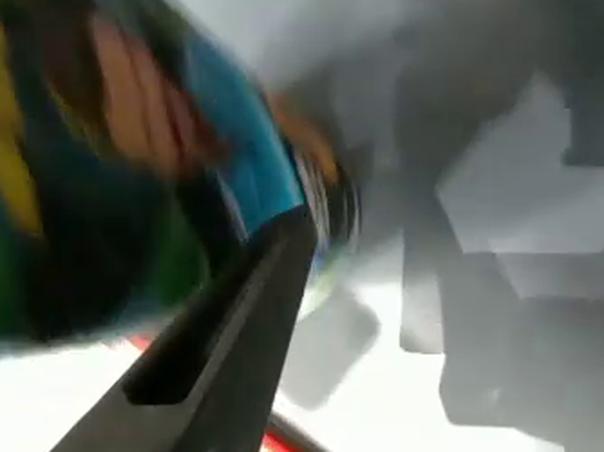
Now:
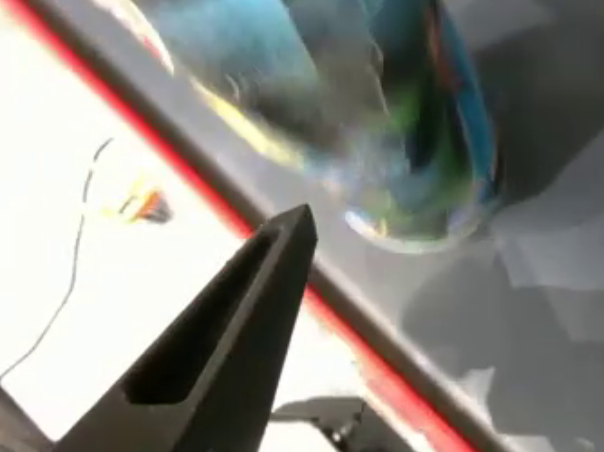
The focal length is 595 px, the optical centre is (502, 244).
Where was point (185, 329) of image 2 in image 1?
on the gripper
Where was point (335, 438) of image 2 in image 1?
hidden
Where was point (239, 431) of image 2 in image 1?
on the gripper
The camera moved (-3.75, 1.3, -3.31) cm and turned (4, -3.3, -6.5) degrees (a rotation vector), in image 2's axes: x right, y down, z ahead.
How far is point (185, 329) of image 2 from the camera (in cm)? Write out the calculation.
Same point in image 1: it moves with the camera, so can't triangulate
Estimated depth ≈ 9.1 cm
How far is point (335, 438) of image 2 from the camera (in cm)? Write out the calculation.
Same point in image 1: hidden, so can't triangulate
Estimated depth ≈ 106.2 cm
